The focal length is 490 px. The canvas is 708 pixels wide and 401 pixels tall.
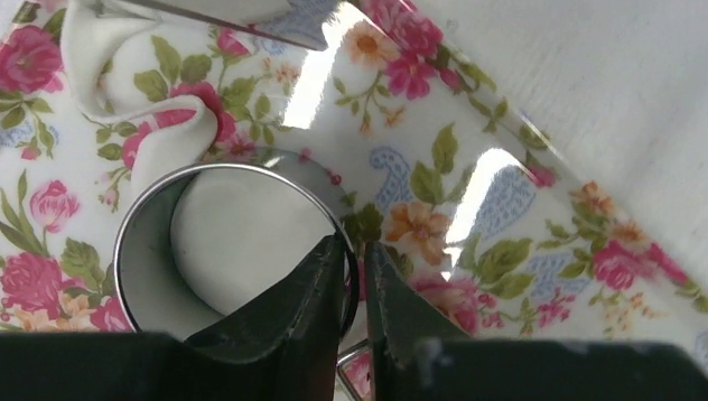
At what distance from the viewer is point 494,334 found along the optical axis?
0.578 ft

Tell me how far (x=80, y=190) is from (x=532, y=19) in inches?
6.41

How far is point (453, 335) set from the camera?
0.077 metres

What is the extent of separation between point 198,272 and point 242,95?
6.5cm

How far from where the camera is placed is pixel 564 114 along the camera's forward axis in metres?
0.155

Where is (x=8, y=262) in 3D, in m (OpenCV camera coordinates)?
(-0.129, 0.023, 0.184)

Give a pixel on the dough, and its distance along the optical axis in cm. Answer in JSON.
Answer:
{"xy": [90, 47], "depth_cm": 15.7}

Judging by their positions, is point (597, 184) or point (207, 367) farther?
point (597, 184)

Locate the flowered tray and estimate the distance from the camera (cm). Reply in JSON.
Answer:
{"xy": [524, 244], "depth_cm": 16.6}

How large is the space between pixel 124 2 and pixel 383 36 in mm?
82

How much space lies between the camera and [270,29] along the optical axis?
152 mm

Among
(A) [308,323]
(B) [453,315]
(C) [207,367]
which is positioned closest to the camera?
(C) [207,367]

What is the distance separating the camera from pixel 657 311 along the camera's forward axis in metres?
0.171

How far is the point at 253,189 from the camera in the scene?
166 millimetres

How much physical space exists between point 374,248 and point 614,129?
90mm

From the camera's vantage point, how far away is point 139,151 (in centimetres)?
16.6

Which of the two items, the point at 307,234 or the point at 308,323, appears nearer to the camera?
the point at 308,323

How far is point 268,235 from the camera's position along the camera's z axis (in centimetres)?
17.0

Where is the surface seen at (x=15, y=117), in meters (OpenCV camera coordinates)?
(-0.114, -0.028, 0.165)

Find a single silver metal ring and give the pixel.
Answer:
(136, 257)
